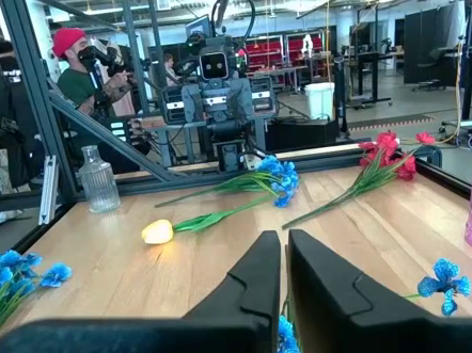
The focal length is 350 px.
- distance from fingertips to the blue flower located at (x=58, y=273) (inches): 17.5
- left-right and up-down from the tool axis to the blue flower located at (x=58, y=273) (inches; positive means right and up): -10.1, -8.3
